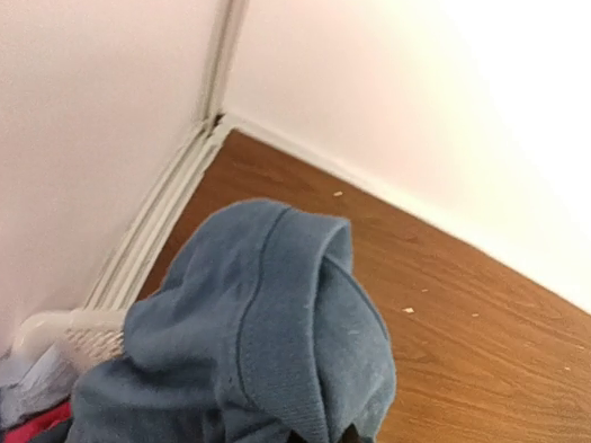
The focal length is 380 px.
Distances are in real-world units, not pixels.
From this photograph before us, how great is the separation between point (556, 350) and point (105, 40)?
33.52 inches

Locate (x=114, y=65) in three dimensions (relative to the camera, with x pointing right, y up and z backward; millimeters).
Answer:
(-155, 132, -280)

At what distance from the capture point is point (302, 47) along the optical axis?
19.47 inches

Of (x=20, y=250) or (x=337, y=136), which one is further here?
(x=337, y=136)

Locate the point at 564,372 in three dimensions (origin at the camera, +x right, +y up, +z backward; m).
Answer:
(0.536, -0.297, -0.580)

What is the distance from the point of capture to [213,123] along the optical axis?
0.605 meters

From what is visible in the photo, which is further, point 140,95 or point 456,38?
point 456,38

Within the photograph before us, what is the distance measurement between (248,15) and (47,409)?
1.715 feet

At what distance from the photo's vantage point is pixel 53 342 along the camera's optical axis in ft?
0.914

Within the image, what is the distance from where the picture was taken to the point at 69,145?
0.876ft

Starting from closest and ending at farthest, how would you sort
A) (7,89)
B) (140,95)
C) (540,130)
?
(7,89), (140,95), (540,130)

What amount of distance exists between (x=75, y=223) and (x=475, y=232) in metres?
0.642

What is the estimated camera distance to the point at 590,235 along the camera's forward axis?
559mm

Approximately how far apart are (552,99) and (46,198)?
1.920ft

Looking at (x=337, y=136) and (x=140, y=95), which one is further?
(x=337, y=136)

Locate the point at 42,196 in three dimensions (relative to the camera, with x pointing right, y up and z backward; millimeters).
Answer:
(-200, 22, -254)

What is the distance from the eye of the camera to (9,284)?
9.45 inches

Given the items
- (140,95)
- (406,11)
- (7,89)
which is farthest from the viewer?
(406,11)

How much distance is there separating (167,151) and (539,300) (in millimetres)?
739

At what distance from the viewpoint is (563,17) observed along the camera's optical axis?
0.325 meters

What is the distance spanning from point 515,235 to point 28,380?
76.2 centimetres

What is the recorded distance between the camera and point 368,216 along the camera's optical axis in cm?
60.2

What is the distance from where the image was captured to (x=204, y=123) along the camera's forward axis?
0.598m
